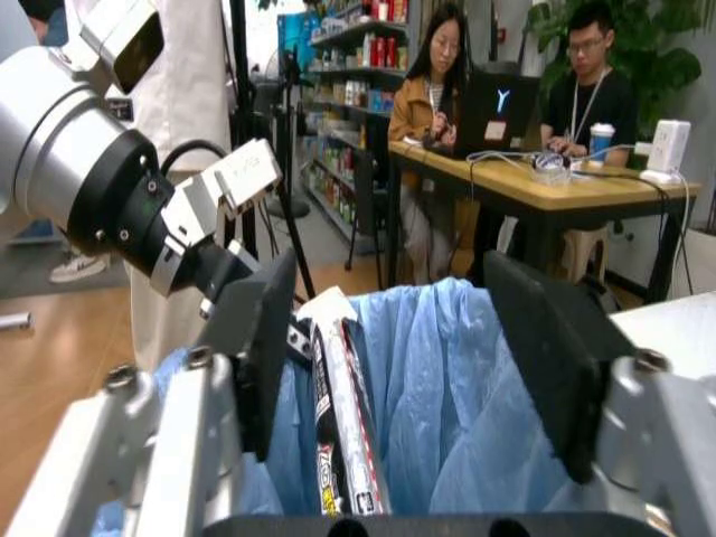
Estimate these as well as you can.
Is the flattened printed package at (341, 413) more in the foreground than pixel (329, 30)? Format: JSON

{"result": true}

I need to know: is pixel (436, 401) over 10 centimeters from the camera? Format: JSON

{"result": true}

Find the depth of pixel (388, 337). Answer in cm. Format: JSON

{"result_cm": 26.3}

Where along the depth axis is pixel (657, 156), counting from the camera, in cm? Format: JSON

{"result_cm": 132.9}

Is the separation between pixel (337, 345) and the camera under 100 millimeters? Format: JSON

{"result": false}

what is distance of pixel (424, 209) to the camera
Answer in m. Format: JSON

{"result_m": 1.880}

